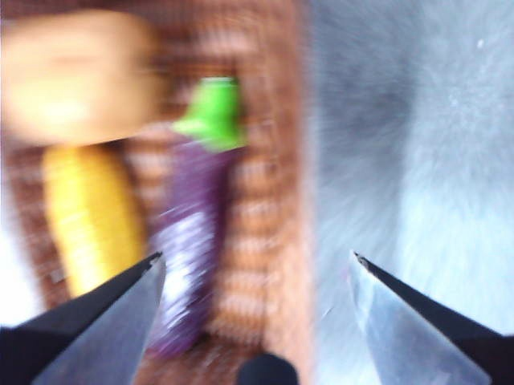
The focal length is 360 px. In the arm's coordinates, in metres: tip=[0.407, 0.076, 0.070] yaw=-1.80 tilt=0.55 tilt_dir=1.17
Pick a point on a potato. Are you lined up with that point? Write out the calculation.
Potato: pixel (83, 84)
Where the gripper would land: (325, 213)
Offset right in the image: about -0.076 m
Offset up in the image: about 0.061 m
Image right, in the arm's axes = (cos(yaw), sin(yaw)) = (cos(-1.80), sin(-1.80)) = (-0.227, -0.974)
Image up, in the arm's axes = (-sin(yaw), cos(yaw)) = (0.974, -0.227)
Move = offset right * image right + offset up * image up = -0.076 * (-0.227, -0.974) + 0.061 * (0.974, -0.227) = (0.077, 0.060) m
New position = tip + move = (0.407, 0.076) + (0.077, 0.060) = (0.484, 0.136) m
Distance to move = sqrt(0.077^2 + 0.060^2) = 0.098 m
Lined up (within 0.02 m)? 0.098 >= 0.02, so no
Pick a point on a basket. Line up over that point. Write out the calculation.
Basket: pixel (245, 39)
Where the gripper would land: (325, 213)
Offset right in the image: about -0.036 m
Offset up in the image: about 0.082 m
Image right, in the arm's axes = (cos(yaw), sin(yaw)) = (cos(-1.80), sin(-1.80)) = (-0.227, -0.974)
Image up, in the arm's axes = (-sin(yaw), cos(yaw)) = (0.974, -0.227)
Move = offset right * image right + offset up * image up = -0.036 * (-0.227, -0.974) + 0.082 * (0.974, -0.227) = (0.088, 0.016) m
New position = tip + move = (0.407, 0.076) + (0.088, 0.016) = (0.495, 0.092) m
Distance to move = sqrt(0.088^2 + 0.016^2) = 0.089 m
Already lined up (within 0.02 m)? 0.089 >= 0.02, so no
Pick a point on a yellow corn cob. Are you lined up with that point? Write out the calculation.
Yellow corn cob: pixel (97, 230)
Where the gripper would land: (325, 213)
Offset right in the image: about -0.116 m
Offset up in the image: about -0.018 m
Image right, in the arm's axes = (cos(yaw), sin(yaw)) = (cos(-1.80), sin(-1.80)) = (-0.227, -0.974)
Image up, in the arm's axes = (-sin(yaw), cos(yaw)) = (0.974, -0.227)
Move = offset right * image right + offset up * image up = -0.116 * (-0.227, -0.974) + (-0.018) * (0.974, -0.227) = (0.009, 0.117) m
New position = tip + move = (0.407, 0.076) + (0.009, 0.117) = (0.416, 0.193) m
Distance to move = sqrt(0.009^2 + 0.117^2) = 0.117 m
Lined up (within 0.02 m)? 0.117 >= 0.02, so no
